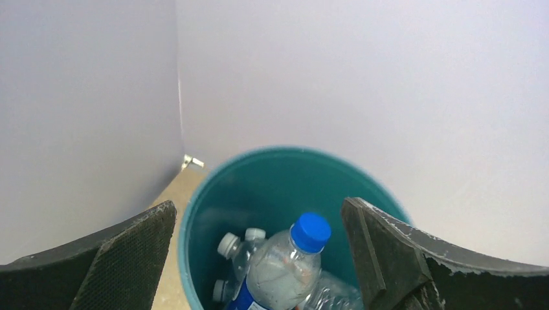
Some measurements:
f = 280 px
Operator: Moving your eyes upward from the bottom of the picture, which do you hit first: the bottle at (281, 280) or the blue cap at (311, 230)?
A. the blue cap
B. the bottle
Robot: B
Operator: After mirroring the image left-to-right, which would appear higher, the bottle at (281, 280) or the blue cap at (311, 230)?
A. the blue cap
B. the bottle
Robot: A
